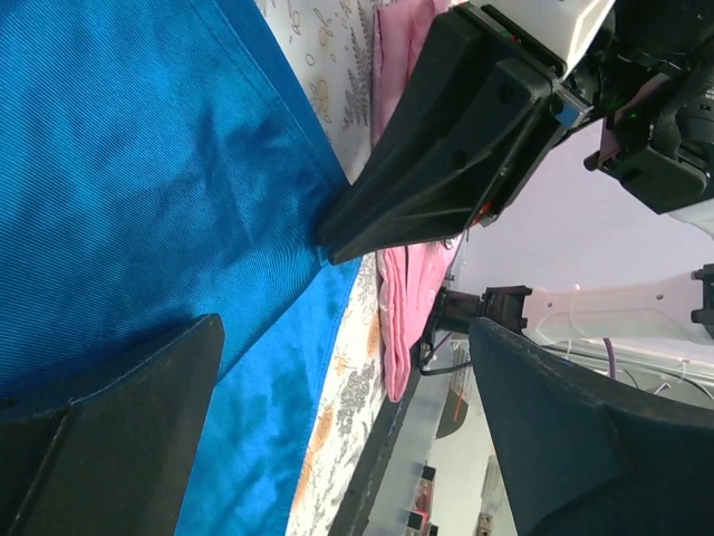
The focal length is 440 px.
nearer item, the cloth near (134,168) vs pixel (339,325): cloth near (134,168)
distance camera to pixel (123,22) (millimeters): 106
pixel (31,289) depth (millimeters): 98
